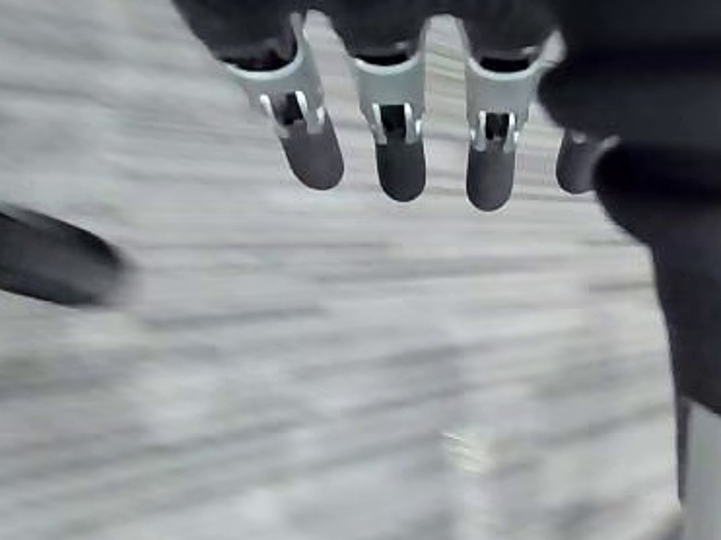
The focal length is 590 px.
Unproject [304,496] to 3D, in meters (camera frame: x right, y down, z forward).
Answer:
(-0.058, 0.242, 0.644)

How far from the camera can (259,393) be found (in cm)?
64.6

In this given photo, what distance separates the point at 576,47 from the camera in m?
0.058

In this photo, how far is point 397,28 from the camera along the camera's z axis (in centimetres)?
9.5

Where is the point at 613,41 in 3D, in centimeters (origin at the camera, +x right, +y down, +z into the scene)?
(2.4, -2.2, 5.3)

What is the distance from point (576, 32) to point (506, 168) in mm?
109

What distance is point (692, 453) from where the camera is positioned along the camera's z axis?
6.7 centimetres

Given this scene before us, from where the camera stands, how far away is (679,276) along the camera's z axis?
0.057 m

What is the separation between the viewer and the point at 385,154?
180 mm

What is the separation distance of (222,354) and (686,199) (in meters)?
0.618

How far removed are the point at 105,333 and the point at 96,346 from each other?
0.048 feet

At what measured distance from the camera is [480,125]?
0.148m

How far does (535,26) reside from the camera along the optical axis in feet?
0.281

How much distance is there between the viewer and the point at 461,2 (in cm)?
8.3

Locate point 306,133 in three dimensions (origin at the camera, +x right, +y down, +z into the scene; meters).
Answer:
(-0.014, -0.038, 0.171)
